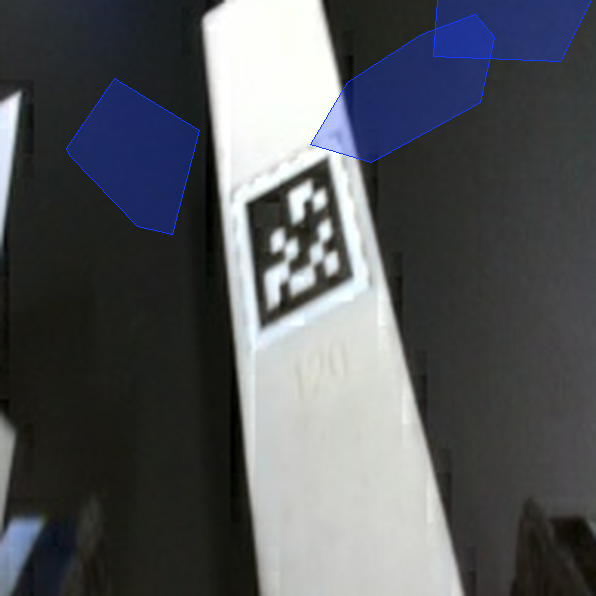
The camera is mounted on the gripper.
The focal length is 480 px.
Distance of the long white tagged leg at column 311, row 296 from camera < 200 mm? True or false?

True.

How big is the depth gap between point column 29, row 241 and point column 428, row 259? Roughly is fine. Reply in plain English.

Point column 29, row 241 is more remote from the camera than point column 428, row 259 by 33 mm.

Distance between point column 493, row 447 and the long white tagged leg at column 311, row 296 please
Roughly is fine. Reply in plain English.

Between point column 493, row 447 and the long white tagged leg at column 311, row 296, the distance is 48 mm.

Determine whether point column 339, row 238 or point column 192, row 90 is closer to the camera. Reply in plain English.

Between point column 339, row 238 and point column 192, row 90, the one closer to the camera is point column 339, row 238.

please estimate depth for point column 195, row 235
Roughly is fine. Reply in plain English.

Measured from the camera, point column 195, row 235 is 149 mm away.

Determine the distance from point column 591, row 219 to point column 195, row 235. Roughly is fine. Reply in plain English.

The distance separating point column 591, row 219 and point column 195, row 235 is roughly 108 mm.

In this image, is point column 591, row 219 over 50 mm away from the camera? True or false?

True.

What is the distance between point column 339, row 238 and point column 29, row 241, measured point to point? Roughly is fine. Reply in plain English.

The actual distance between point column 339, row 238 and point column 29, row 241 is close to 118 mm.

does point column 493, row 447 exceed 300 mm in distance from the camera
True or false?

False.

